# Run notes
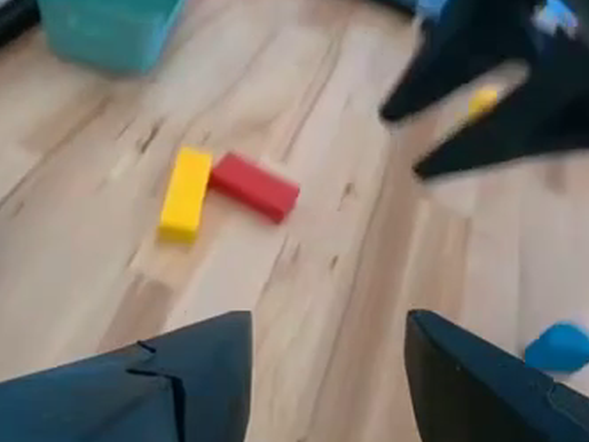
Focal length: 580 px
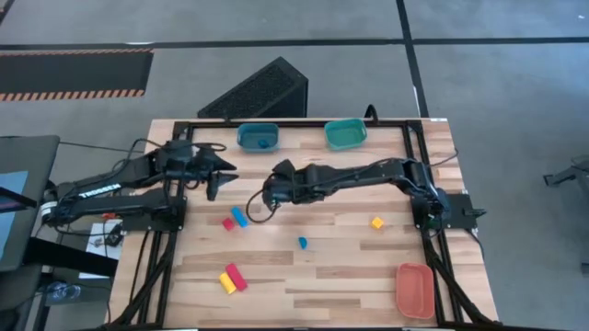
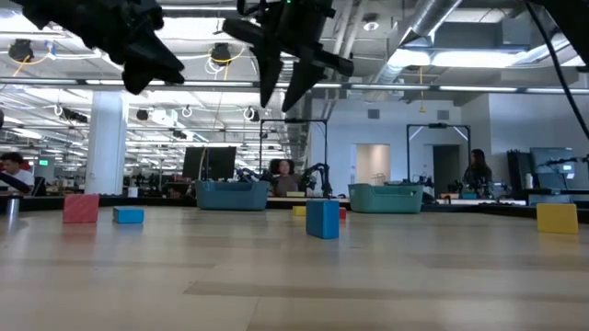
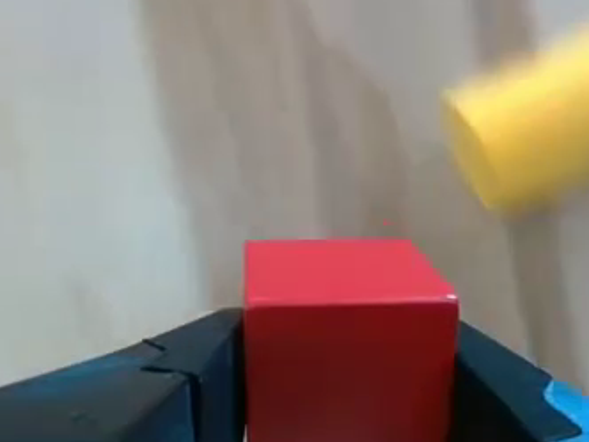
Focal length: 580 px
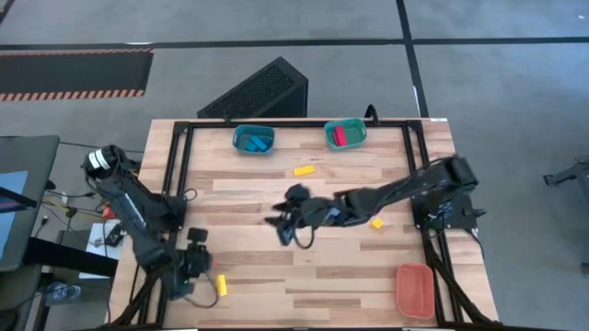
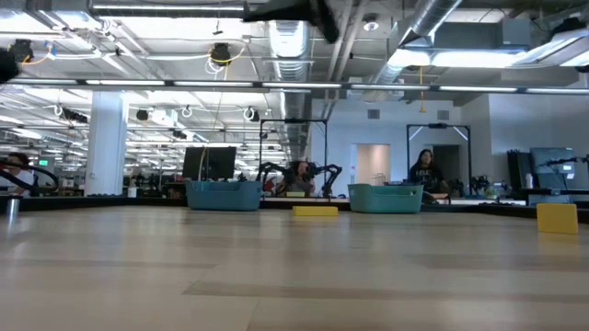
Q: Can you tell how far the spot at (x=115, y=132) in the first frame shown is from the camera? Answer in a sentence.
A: I'd estimate 42.7 cm.
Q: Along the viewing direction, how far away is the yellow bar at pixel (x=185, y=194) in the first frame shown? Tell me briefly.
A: Looks like 38.6 cm.
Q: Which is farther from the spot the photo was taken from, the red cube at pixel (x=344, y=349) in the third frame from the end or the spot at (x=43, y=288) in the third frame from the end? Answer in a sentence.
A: I'd go with the spot at (x=43, y=288) in the third frame from the end.
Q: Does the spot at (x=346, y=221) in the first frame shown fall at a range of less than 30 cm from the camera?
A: no
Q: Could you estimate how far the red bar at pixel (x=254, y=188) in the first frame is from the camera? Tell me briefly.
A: 40.8 cm, roughly.
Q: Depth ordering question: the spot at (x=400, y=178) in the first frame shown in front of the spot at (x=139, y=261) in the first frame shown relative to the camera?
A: no
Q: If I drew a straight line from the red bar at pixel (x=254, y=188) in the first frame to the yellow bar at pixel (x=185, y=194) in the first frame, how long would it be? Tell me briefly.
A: approx 5.0 cm
